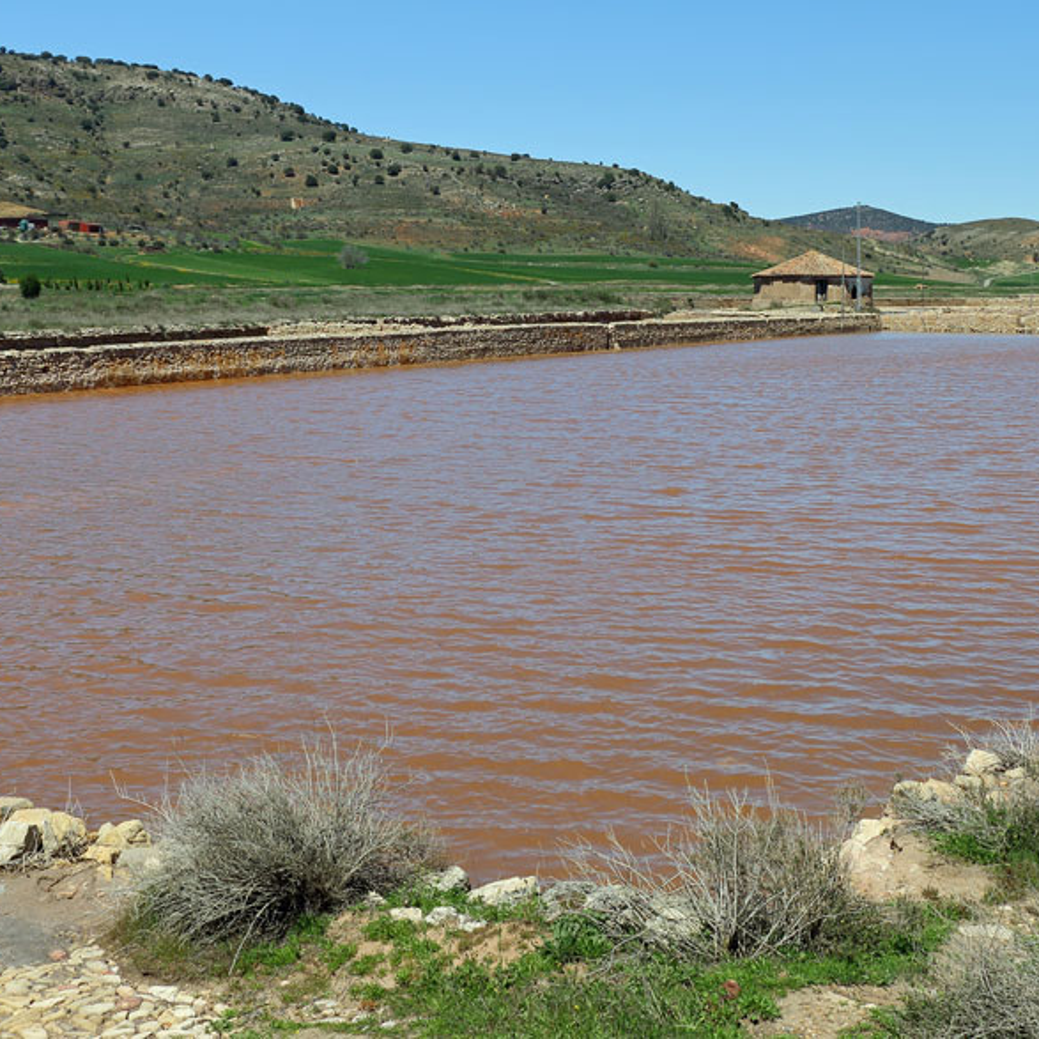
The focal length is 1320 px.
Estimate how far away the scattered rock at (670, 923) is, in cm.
451.6
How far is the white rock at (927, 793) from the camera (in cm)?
596.7
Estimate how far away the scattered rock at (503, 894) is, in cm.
500.4
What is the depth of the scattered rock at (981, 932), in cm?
449.6
